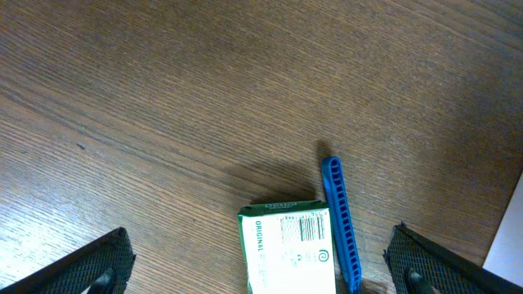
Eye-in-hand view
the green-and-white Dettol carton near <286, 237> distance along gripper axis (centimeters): 4.5
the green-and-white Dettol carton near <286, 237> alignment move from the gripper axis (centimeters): 1.5 right, then 4.3 down
